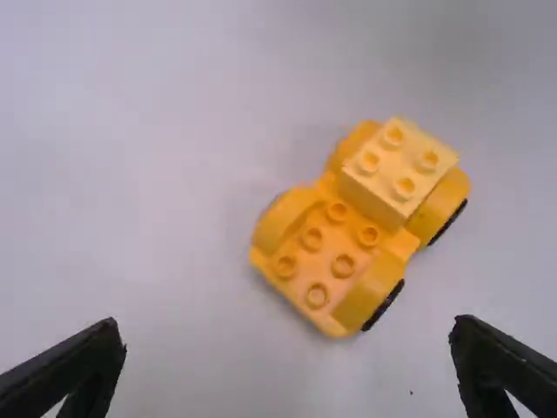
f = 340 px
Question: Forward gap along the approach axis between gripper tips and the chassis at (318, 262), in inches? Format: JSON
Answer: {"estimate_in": 1.8}

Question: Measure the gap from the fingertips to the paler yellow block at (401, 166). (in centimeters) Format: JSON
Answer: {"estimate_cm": 8.2}

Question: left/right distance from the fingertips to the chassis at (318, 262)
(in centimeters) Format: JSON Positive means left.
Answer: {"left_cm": -1.3}

